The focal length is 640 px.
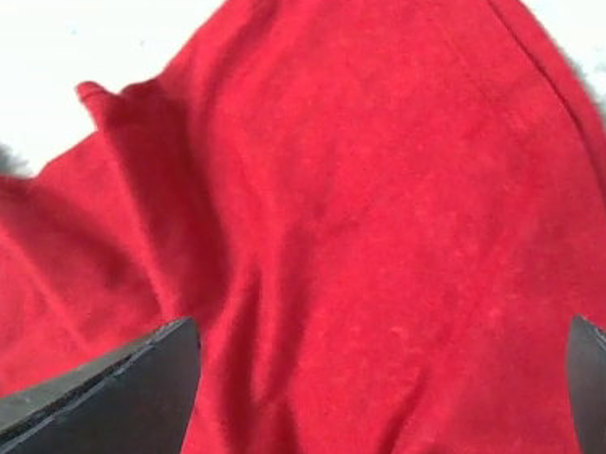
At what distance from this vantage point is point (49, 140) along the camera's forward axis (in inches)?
15.68

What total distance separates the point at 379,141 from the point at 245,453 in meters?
0.160

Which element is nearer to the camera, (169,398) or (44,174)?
(169,398)

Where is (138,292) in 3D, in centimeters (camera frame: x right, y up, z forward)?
(-8.6, -3.5, 35.3)

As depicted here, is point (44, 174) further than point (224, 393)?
Yes

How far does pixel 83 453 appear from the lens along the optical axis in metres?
0.101

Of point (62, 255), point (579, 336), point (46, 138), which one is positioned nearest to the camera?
point (579, 336)

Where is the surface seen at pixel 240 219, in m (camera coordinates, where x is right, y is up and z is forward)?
(-0.030, 0.003, 0.331)

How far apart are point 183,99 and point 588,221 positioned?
212 millimetres

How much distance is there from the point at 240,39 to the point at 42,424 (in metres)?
0.265

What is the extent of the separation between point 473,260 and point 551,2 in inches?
4.42

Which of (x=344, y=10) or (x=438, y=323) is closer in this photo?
(x=438, y=323)

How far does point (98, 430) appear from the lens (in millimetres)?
106

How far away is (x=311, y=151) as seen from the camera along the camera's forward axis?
0.310m

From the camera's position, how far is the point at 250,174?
12.92 inches

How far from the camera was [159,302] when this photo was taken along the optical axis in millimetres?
322

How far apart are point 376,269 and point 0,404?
0.208 meters

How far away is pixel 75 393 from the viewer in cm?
10.3

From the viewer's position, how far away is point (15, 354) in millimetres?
392

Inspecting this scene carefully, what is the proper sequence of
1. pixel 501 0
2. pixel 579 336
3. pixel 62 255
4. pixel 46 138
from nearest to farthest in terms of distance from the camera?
1. pixel 579 336
2. pixel 501 0
3. pixel 62 255
4. pixel 46 138

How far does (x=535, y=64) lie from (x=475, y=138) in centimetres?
3.9

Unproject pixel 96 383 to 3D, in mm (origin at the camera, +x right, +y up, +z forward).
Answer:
(-33, -26, 108)

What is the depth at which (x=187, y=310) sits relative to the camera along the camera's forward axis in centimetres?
31.7
